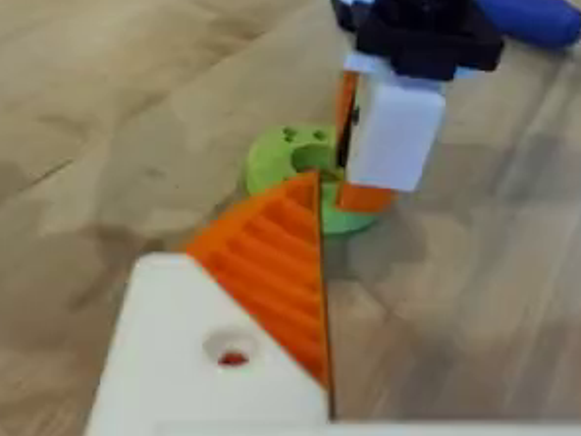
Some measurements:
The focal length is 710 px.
Which is farther out, the surface at (424,393) or the surface at (479,171)?
Options: the surface at (424,393) | the surface at (479,171)
Answer: the surface at (479,171)
Give me the range from the camera to the surface at (65,433).
Options: 558 mm | 304 mm | 1870 mm | 1021 mm
Answer: 304 mm
Estimate the distance from the camera to the surface at (244,77).
Options: 531 mm | 863 mm
Answer: 531 mm
Could you estimate how far the surface at (281,75) is from the camera?
Options: 541 mm | 824 mm
Answer: 541 mm
what is distance of the surface at (218,101) to the camera
Options: 966 mm | 1853 mm | 504 mm
Answer: 504 mm
How far off is the surface at (218,101) from the surface at (244,77)?
Options: 24 mm | 39 mm
Answer: 39 mm
Can you tell how far the surface at (234,116) is from the camera?
Options: 289 mm | 492 mm | 839 mm
Answer: 492 mm
